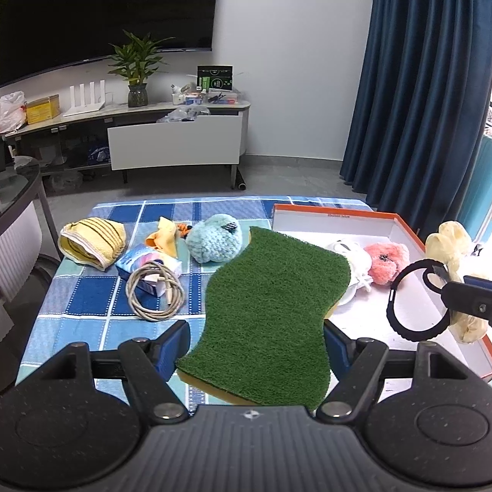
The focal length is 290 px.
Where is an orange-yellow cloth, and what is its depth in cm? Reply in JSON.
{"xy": [162, 240], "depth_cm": 37.1}
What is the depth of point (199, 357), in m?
0.115
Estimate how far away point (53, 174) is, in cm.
113.7
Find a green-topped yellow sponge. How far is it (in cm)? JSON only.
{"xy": [259, 350], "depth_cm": 11.9}
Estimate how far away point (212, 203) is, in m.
0.508
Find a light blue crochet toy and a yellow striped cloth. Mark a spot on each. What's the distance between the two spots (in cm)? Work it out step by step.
Light blue crochet toy: at (215, 240), depth ≈ 34.9 cm
Yellow striped cloth: at (94, 242), depth ≈ 32.6 cm
Offset across the image ≈ 15.8 cm
Depth offset = 34.9 - 32.6 = 2.3 cm
Distance = √(offset across the image² + depth offset²) = √(15.8² + 2.3²) = 16.0 cm
